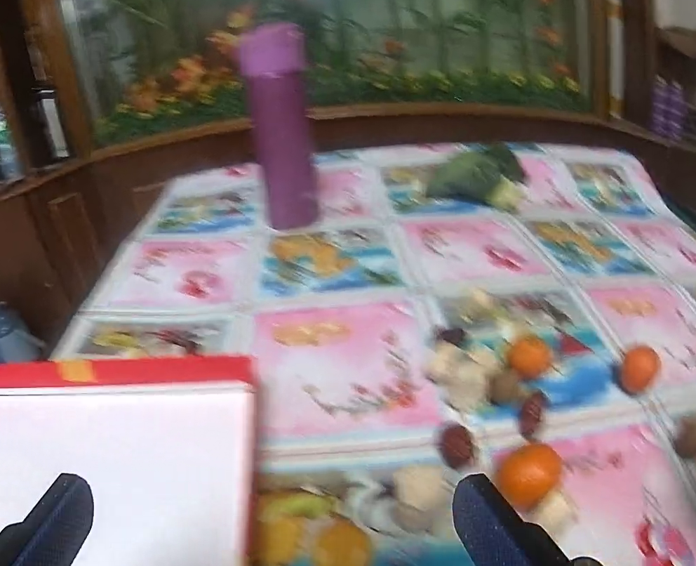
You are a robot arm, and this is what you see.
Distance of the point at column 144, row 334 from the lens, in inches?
approx. 12.7 inches
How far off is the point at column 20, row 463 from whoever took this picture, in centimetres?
approx. 19.3 centimetres
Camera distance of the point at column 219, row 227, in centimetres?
approx. 49.1 centimetres
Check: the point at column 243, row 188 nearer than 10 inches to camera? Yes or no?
no
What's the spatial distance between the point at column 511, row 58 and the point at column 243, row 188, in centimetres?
approx. 119.2 centimetres
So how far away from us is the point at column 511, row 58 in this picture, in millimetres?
approx. 1277 millimetres
